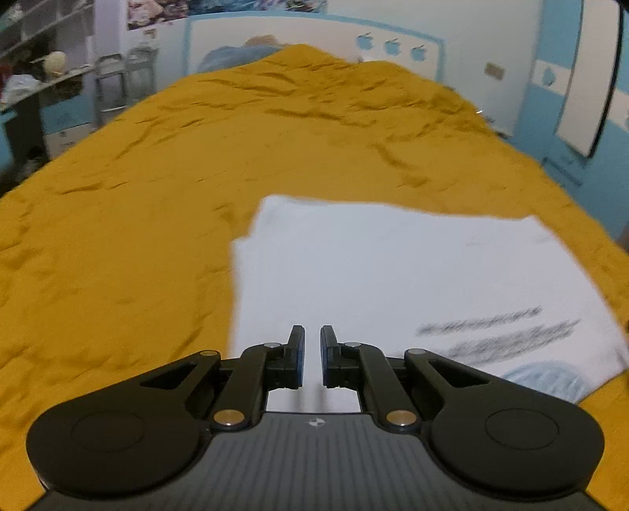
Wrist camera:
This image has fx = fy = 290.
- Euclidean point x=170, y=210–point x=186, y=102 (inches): 23
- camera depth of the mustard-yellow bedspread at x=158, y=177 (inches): 16
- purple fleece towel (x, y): Not in this picture
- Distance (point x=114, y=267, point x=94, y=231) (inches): 4
